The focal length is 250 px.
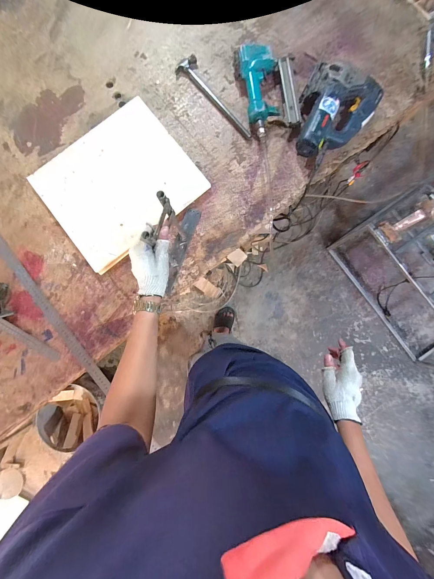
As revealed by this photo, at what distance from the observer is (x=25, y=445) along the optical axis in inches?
52.15

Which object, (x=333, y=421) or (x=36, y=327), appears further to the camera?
(x=36, y=327)

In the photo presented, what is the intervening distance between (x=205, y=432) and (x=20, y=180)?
812mm

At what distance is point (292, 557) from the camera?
149 millimetres

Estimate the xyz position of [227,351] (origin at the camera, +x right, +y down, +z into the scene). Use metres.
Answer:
(0.022, 0.132, 0.525)

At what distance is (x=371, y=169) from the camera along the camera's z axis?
51.67 inches

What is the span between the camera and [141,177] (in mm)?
660

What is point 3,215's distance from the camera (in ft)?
2.216

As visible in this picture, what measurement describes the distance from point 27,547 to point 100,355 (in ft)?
1.732

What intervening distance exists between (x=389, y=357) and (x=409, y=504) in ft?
2.216

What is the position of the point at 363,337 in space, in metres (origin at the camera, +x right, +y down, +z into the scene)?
(0.771, 0.255, 1.304)

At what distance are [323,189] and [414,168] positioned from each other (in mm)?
630

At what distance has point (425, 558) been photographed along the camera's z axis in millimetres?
1130

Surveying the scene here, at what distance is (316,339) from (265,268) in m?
0.468

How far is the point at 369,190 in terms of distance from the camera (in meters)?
1.368

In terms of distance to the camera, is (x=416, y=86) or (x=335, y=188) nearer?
(x=416, y=86)

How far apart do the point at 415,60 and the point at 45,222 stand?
111.3 centimetres

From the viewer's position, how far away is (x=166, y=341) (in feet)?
4.517

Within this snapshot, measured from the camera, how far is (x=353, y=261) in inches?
53.64

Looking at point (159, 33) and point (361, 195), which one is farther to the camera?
point (361, 195)

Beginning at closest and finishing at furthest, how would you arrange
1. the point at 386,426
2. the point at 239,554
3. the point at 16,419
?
the point at 239,554 < the point at 16,419 < the point at 386,426

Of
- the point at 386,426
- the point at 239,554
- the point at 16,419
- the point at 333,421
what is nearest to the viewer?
the point at 239,554

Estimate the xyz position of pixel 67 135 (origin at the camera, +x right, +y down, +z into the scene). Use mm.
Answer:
(-418, -431, 692)
